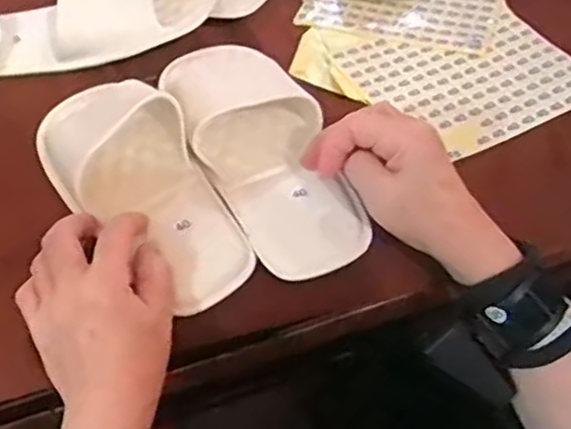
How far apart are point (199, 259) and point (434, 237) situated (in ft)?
0.497

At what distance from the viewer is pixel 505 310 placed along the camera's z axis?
0.422 m

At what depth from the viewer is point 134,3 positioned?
571mm

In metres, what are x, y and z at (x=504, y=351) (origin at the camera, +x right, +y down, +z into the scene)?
(0.139, 0.086, 0.434)

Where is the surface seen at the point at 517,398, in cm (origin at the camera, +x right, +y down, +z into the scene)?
(15.3, 12.1, 45.1)

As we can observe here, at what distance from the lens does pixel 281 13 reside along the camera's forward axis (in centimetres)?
62.8

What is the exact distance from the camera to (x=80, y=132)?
1.675ft

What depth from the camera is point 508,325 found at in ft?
1.408

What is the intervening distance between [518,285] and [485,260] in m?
0.028

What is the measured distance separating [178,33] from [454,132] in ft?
0.786

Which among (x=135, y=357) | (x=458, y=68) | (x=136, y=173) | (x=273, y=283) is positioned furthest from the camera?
(x=458, y=68)

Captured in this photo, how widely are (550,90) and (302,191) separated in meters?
0.224

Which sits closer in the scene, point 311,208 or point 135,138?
point 311,208

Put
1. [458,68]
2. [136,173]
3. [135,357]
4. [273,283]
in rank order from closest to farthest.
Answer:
[135,357] < [273,283] < [136,173] < [458,68]

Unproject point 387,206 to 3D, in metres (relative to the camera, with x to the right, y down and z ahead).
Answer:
(0.063, -0.005, 0.425)

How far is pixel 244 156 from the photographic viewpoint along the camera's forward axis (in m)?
0.514

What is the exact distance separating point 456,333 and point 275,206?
14.7cm

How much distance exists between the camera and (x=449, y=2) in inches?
24.68

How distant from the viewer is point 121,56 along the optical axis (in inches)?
22.76

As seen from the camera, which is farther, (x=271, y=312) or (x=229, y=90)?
(x=229, y=90)

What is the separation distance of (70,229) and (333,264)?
0.551 feet

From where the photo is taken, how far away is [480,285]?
43.5cm

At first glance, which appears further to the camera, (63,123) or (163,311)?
(63,123)
